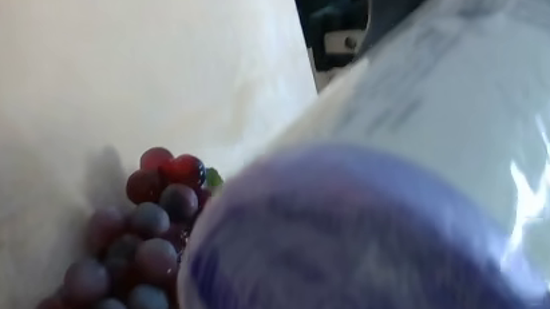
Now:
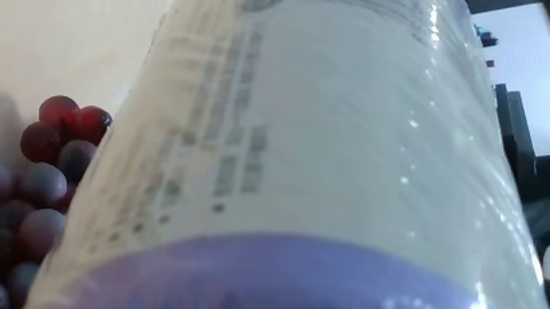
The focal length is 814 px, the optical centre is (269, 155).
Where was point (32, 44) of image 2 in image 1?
[130, 106]
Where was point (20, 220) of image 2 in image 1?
[134, 248]
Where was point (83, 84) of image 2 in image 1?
[172, 142]
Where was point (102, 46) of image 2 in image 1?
[185, 109]
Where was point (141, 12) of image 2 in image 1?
[216, 80]
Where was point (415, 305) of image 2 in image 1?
moved
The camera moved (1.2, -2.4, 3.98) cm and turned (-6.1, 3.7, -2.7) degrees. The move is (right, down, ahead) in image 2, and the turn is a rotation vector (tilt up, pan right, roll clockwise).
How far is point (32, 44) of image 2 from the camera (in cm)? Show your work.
Match in image 1: (130, 106)
Lens distortion: small
Without the rotation = (130, 106) rotated by (6.1, -3.7, 2.7) degrees = (78, 9)
Disparity in x = 78 - 32 = 46 px
Pixels from centre = 78 - 269 = -191 px
Depth = (focal length * move right - pixels from centre * move ahead) / disparity = (814 * 1.2 - (-191) * 3.98) / 46 = (976.8 - (-760.18)) / 46 = 1736.98 / 46 = 37.8 cm
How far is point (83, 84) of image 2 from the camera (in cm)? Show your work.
Match in image 1: (172, 142)
Lens distortion: small
Without the rotation = (172, 142) rotated by (6.1, -3.7, 2.7) degrees = (120, 48)
Disparity in x = 120 - 83 = 37 px
Pixels from centre = 120 - 269 = -149 px
Depth = (focal length * move right - pixels from centre * move ahead) / disparity = (814 * 1.2 - (-149) * 3.98) / 37 = (976.8 - (-593.02)) / 37 = 1569.82 / 37 = 42.4 cm
